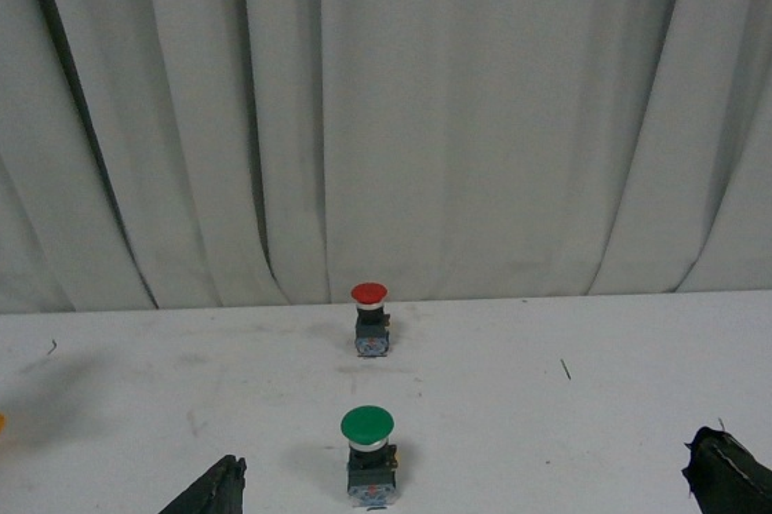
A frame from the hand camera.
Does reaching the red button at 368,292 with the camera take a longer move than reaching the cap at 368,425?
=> yes
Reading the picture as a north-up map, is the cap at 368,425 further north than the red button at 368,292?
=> no
